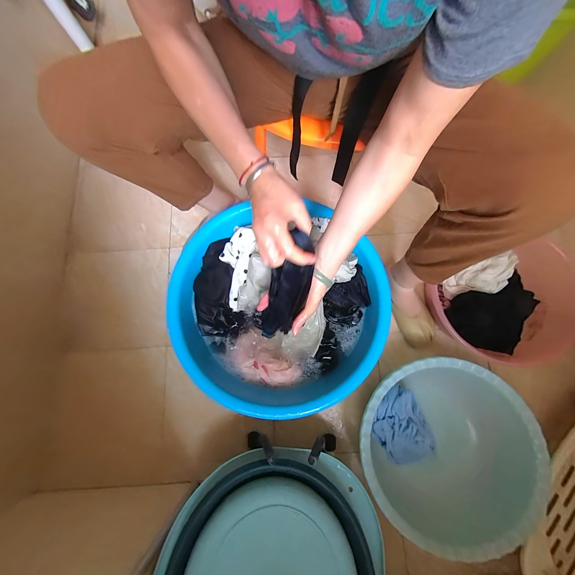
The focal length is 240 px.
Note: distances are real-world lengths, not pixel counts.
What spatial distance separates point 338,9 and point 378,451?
0.794m

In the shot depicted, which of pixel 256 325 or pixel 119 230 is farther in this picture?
pixel 119 230

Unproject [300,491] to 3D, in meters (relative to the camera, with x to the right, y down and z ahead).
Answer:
(0.024, 0.377, 0.446)

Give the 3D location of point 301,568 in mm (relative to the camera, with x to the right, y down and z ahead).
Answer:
(22, 442, 381)

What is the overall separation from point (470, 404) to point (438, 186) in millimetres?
549

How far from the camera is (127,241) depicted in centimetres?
73.9

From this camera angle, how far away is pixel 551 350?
1.884 ft

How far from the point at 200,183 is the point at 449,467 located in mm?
866

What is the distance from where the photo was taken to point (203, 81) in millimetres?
293

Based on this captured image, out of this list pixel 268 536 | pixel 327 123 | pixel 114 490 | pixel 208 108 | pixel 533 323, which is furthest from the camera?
pixel 533 323

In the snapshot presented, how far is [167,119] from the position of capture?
1.227ft

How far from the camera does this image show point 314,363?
0.588 meters

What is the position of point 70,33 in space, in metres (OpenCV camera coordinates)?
(-0.694, -0.813, 0.775)

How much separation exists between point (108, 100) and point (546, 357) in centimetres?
99.2

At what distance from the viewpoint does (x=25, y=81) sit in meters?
0.682

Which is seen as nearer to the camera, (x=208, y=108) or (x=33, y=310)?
(x=208, y=108)

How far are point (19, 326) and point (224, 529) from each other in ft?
2.226

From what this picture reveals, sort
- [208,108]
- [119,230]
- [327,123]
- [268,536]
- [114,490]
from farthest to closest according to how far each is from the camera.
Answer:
[119,230], [114,490], [327,123], [268,536], [208,108]

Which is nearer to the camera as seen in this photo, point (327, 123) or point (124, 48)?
point (124, 48)

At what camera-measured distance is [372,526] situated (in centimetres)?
45.4

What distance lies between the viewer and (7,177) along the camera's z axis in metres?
0.637

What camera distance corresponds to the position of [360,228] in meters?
0.368

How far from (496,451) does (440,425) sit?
0.360 ft
